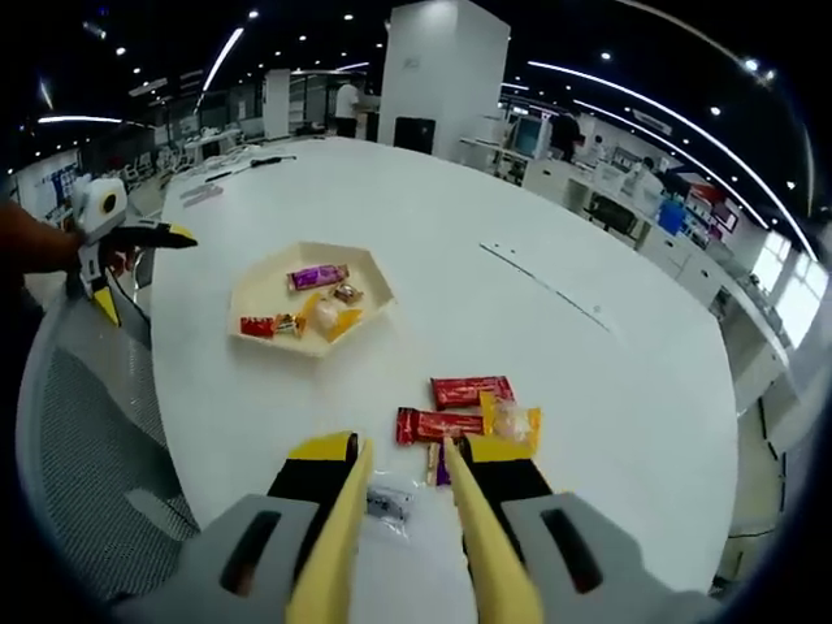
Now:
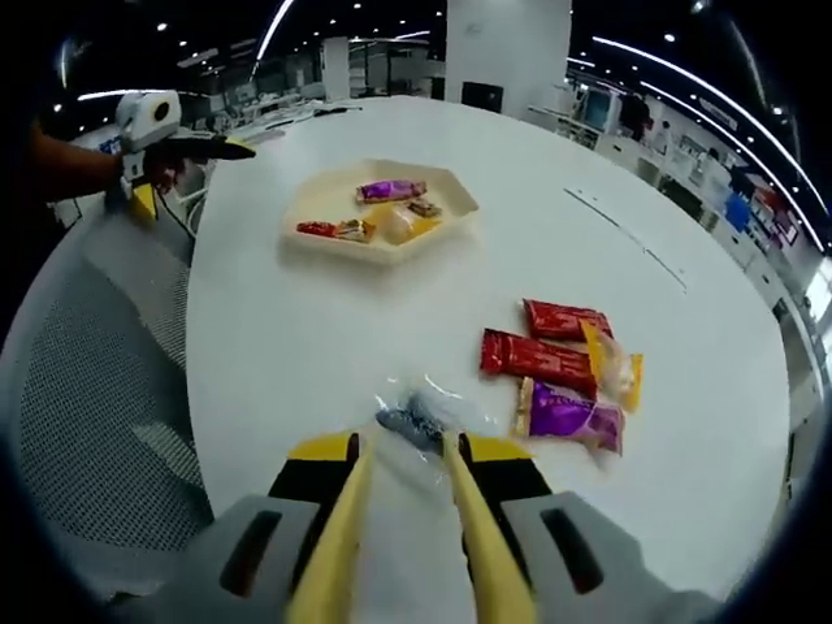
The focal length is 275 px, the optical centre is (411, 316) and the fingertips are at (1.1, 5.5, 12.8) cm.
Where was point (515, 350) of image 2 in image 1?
[422, 424]
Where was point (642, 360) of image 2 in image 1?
[540, 412]
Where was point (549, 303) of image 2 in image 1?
[452, 379]
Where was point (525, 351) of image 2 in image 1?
[430, 424]
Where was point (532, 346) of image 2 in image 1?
[436, 418]
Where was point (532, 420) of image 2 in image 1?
[439, 475]
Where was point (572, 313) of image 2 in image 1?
[472, 384]
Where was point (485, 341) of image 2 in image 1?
[399, 418]
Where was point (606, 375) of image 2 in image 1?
[501, 432]
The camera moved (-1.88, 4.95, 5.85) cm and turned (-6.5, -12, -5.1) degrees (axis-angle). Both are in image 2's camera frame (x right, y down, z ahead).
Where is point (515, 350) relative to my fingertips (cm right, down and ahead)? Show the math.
In image 1: (422, 424)
Lens distortion: too large to triangulate
Estimated depth ≈ 17.4 cm
Right of the camera ≈ 6.9 cm
Down from the camera ≈ 2.3 cm
Offset = (right, down, depth) − fingertips = (6.9, 2.3, 17.4) − (1.1, 5.5, 12.8) = (5.8, -3.2, 4.6) cm
Between the fingers? no
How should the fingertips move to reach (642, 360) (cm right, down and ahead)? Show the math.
In image 1: (540, 412)
Lens distortion: too large to triangulate
Estimated depth ≈ 16.8 cm
Right of the camera ≈ 19.4 cm
Down from the camera ≈ 3.8 cm
Offset = (right, down, depth) − fingertips = (19.4, 3.8, 16.8) − (1.1, 5.5, 12.8) = (18.3, -1.7, 4.0) cm
Between the fingers? no
